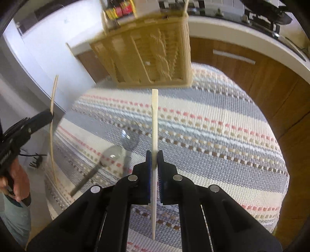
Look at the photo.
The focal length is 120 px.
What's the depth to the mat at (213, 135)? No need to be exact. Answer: Approximately 7 in.
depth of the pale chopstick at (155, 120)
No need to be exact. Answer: Approximately 5 in.
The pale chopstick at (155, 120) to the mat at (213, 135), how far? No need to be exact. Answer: Approximately 4 in.
